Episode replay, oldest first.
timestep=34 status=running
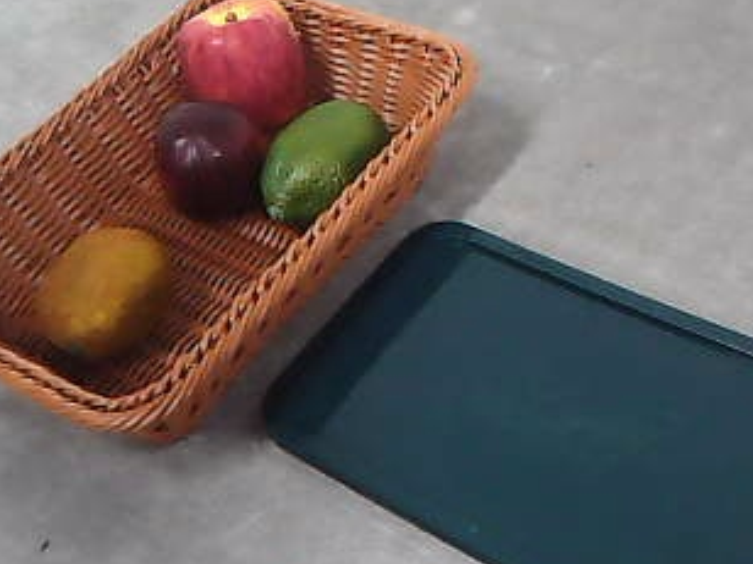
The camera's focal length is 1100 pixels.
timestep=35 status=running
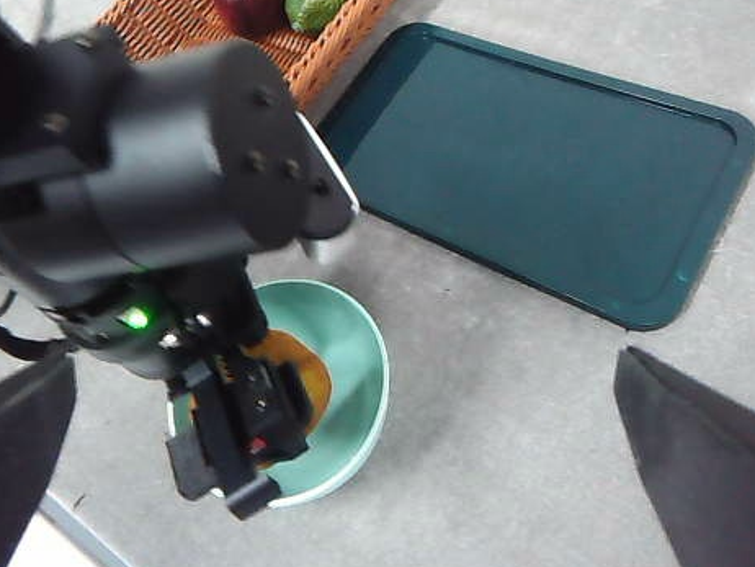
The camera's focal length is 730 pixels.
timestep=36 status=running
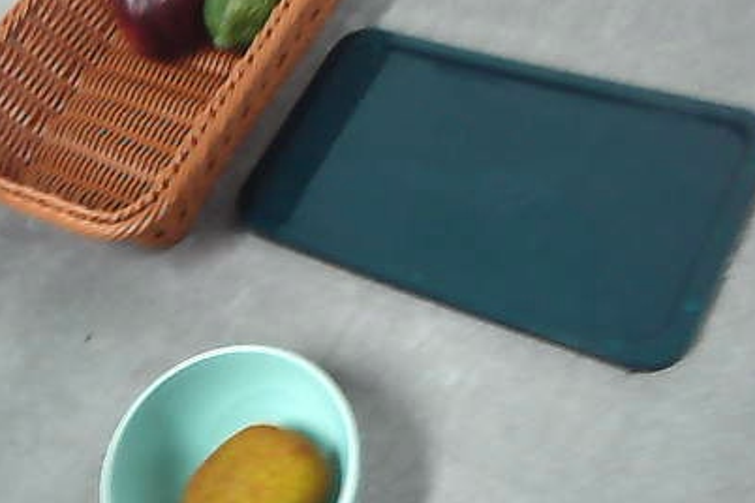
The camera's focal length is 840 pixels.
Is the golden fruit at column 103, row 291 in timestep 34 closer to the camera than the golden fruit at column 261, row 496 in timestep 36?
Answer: No
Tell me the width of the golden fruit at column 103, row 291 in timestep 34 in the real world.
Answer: 5.8 centimeters
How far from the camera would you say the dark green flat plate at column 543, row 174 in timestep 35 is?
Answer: 47.5 centimeters
